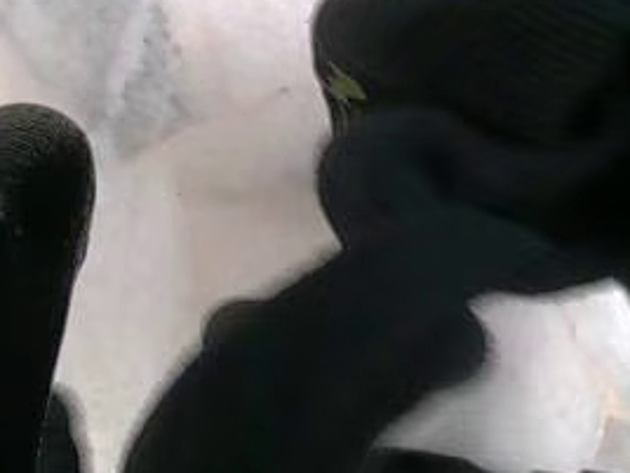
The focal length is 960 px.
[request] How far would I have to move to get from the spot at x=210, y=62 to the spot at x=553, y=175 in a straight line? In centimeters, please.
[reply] 71.8 centimeters
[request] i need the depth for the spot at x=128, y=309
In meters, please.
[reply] 0.766 meters
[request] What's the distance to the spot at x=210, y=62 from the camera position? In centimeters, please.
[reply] 78.8 centimeters
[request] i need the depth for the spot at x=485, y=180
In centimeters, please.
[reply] 9.2 centimeters
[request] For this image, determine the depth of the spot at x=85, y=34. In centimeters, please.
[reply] 78.4 centimeters
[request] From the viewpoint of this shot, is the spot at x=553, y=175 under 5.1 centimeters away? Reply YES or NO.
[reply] NO
